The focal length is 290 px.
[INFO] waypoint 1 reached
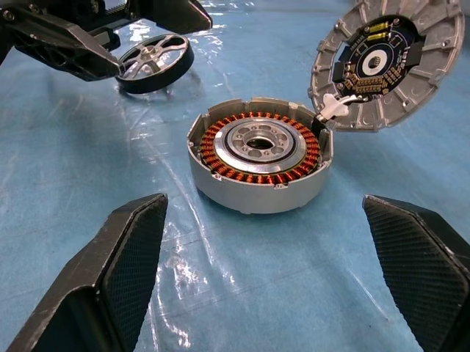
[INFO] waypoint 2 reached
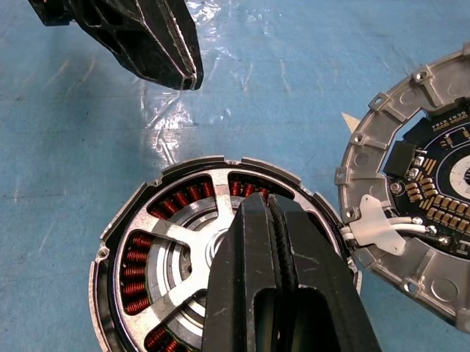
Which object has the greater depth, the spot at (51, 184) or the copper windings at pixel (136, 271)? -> the spot at (51, 184)
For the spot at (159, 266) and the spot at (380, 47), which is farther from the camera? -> the spot at (380, 47)
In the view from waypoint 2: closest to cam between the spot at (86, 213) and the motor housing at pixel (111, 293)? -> the motor housing at pixel (111, 293)
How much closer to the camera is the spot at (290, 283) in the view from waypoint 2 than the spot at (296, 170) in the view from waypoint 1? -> 98mm
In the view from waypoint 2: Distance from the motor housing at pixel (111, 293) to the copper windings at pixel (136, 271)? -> 11mm
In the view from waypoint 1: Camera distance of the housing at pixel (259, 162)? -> 164mm
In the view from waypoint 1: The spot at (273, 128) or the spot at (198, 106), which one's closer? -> the spot at (273, 128)
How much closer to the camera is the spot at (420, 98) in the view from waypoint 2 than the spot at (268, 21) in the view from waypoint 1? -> 336mm
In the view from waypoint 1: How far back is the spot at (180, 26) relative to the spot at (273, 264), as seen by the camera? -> 35mm
